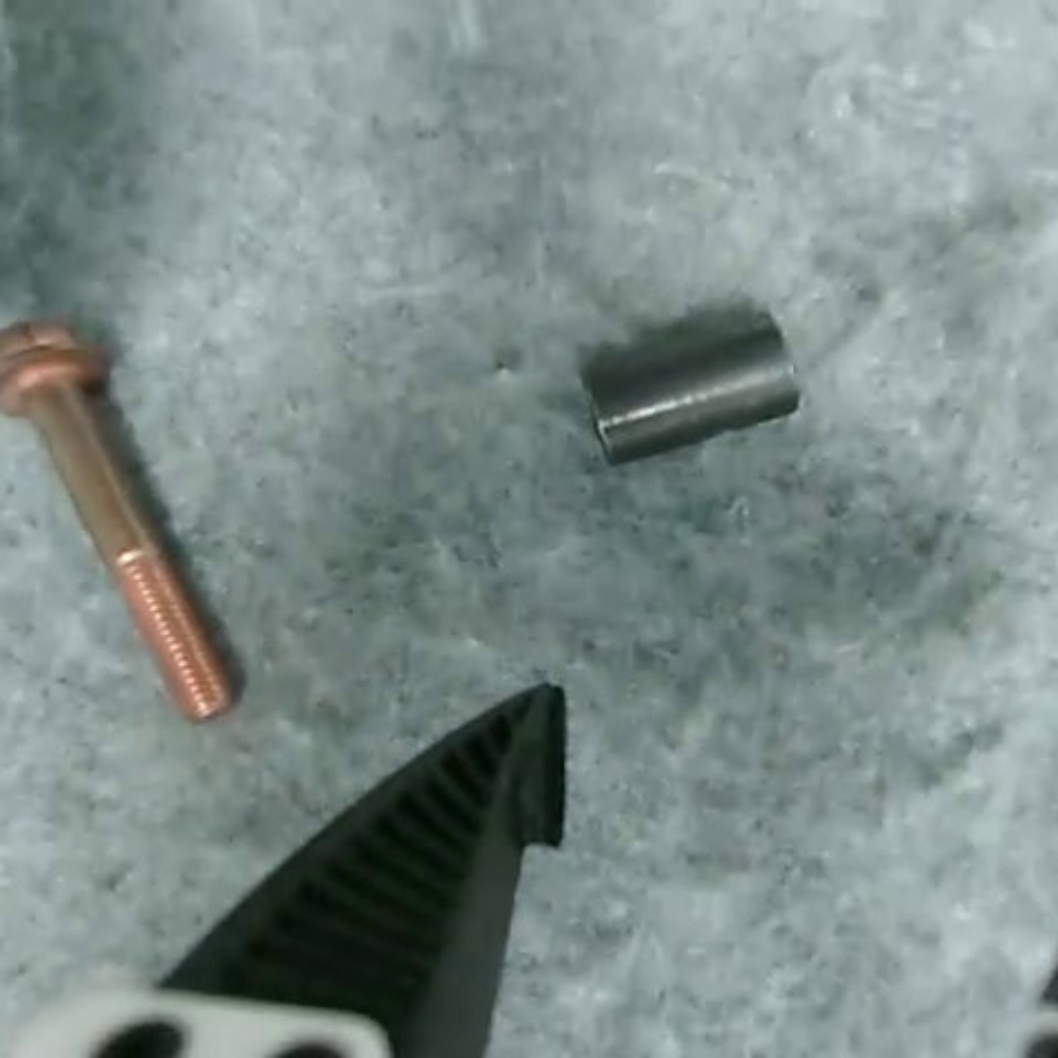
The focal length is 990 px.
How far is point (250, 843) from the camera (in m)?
0.159
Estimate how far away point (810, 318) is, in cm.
17.5
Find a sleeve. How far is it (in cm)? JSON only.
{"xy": [691, 384], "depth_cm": 16.2}
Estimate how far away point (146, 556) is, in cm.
16.4
